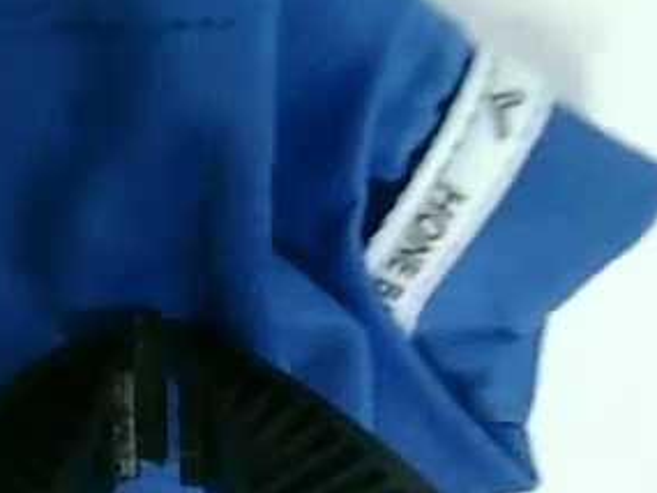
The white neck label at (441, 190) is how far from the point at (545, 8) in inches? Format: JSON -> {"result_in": 1.1}
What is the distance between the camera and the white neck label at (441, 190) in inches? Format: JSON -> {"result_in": 5.1}
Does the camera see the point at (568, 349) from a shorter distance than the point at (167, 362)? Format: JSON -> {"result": false}
